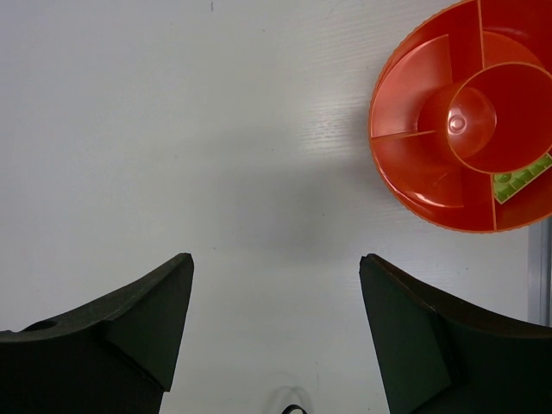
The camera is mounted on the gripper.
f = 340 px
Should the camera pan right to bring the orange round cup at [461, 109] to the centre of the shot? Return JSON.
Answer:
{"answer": "yes"}
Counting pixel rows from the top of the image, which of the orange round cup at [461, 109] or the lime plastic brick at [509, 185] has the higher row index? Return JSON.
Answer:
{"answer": "the lime plastic brick"}
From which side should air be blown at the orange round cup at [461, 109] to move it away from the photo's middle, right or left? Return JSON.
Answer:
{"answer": "left"}
